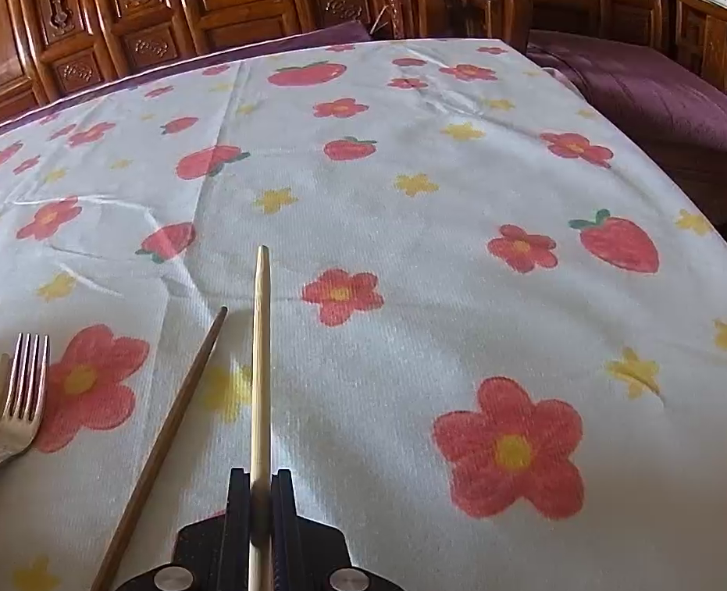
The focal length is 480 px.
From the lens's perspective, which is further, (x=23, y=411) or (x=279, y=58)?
(x=279, y=58)

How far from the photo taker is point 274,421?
6.49 inches

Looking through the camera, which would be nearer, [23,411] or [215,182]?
[23,411]

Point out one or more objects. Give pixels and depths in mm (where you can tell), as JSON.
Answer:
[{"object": "fork", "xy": [5, 419], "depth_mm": 167}, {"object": "purple-cushioned bench", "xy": [677, 99]}]

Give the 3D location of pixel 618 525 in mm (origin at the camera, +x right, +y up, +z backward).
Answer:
(89, -70, -130)

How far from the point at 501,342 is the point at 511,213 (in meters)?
0.09

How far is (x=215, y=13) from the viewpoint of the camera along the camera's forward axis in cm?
100.5

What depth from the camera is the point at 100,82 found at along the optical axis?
1.06 m

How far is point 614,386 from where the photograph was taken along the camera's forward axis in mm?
170

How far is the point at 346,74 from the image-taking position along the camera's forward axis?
44.2 centimetres

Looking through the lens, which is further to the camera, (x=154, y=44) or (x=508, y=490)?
(x=154, y=44)

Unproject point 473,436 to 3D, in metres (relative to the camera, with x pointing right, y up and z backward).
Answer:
(0.039, -0.047, -0.158)

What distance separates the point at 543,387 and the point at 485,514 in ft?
0.18

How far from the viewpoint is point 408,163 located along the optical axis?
0.30m

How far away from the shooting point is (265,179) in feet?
0.96

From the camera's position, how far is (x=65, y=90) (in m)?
1.04

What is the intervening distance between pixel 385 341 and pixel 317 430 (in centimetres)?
4.7

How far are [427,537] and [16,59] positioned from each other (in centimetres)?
146.8
